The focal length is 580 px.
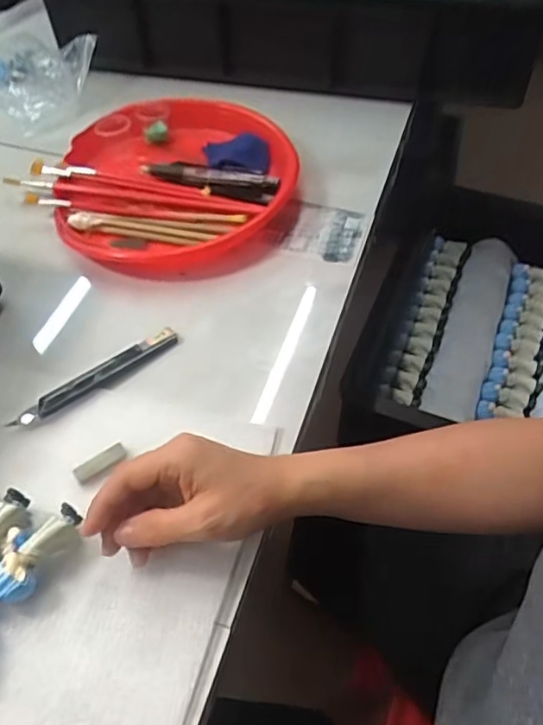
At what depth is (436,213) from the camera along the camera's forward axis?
124.8cm

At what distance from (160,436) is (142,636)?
0.441 ft

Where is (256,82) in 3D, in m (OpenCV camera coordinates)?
(-0.018, -0.348, 0.715)

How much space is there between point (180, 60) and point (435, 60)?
0.321 meters

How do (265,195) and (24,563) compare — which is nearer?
(24,563)

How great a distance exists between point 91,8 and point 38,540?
2.337 feet

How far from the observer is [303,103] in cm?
72.1

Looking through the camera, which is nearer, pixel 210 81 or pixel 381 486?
pixel 381 486

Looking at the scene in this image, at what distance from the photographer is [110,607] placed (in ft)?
1.165

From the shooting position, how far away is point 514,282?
2.684 feet

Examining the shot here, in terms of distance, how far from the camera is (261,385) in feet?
1.492

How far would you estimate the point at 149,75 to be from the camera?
30.13 inches

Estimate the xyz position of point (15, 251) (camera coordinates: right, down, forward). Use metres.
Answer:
(-0.246, -0.107, 0.560)

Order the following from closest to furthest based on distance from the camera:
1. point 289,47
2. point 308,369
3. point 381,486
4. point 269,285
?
1. point 381,486
2. point 308,369
3. point 269,285
4. point 289,47

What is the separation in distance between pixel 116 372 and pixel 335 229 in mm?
253

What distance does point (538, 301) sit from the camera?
78.7cm

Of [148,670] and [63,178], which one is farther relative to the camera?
[63,178]

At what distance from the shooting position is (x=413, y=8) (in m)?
0.613

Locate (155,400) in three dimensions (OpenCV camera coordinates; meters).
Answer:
(-0.088, 0.029, 0.442)

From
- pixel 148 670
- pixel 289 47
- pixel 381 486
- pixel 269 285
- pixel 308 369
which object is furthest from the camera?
pixel 289 47

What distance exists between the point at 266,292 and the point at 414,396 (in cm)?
27.5

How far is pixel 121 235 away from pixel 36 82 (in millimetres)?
301

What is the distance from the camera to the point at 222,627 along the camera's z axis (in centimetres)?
34.9
